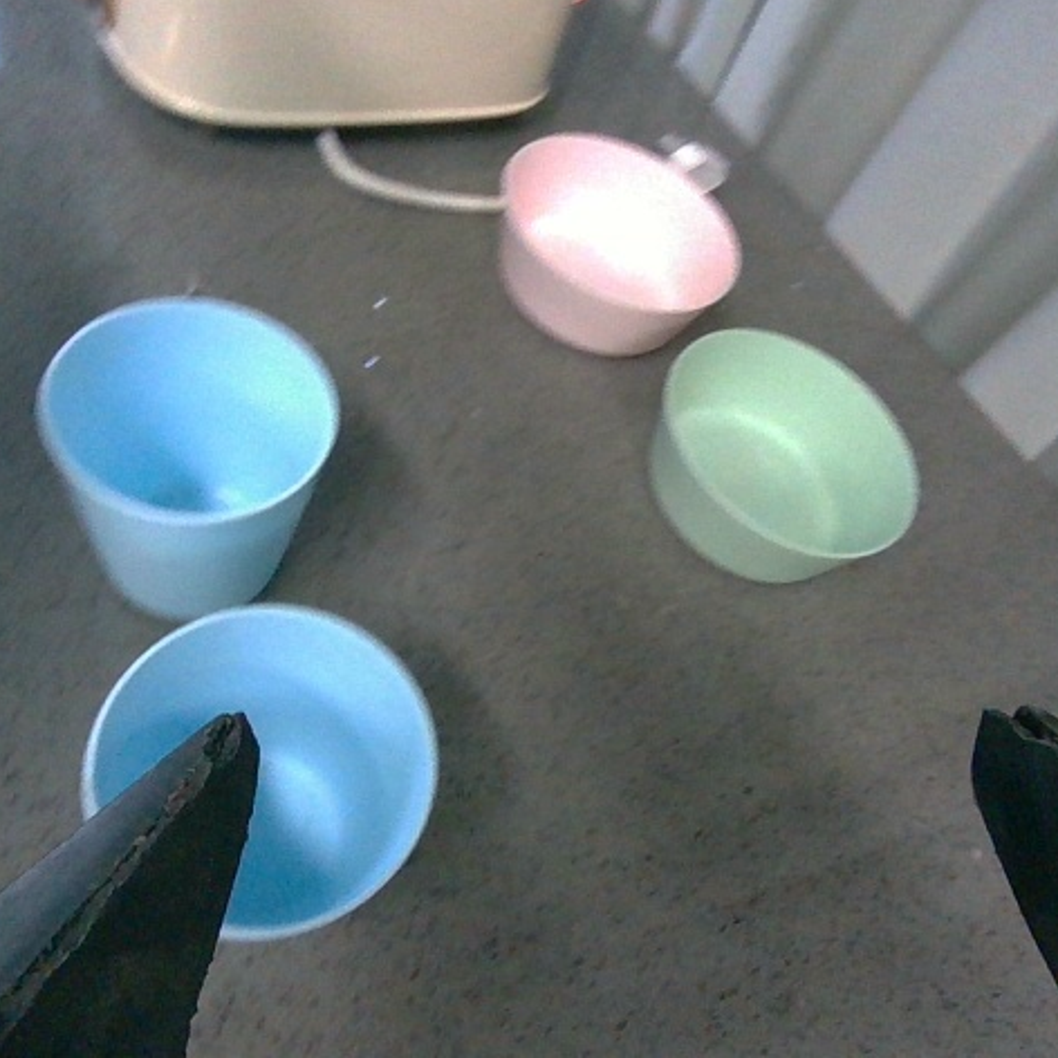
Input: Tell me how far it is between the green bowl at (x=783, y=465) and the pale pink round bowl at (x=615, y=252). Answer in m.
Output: Roughly 0.144 m.
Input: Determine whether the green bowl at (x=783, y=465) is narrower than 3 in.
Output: No.
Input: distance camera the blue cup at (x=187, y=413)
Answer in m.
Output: Roughly 0.289 m.
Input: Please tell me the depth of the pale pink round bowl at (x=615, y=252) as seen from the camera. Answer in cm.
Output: Roughly 46.9 cm.
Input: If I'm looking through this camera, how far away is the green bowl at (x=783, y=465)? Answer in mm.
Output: Roughly 429 mm.
